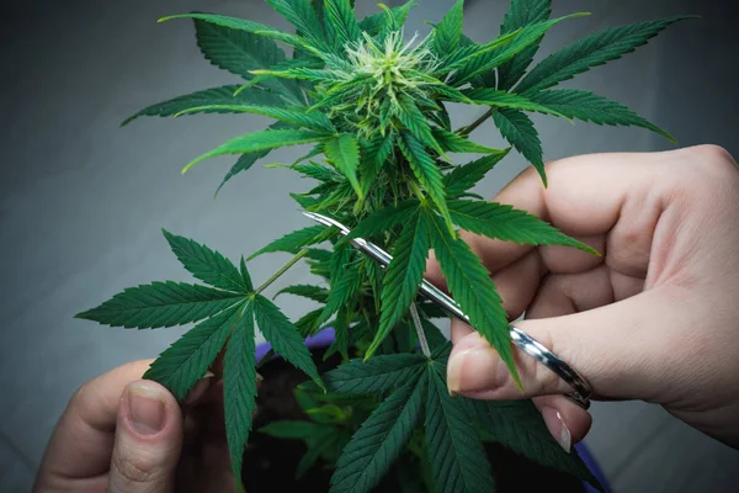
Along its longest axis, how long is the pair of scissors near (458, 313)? 3.7 in
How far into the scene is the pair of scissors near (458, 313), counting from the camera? 9.0 in
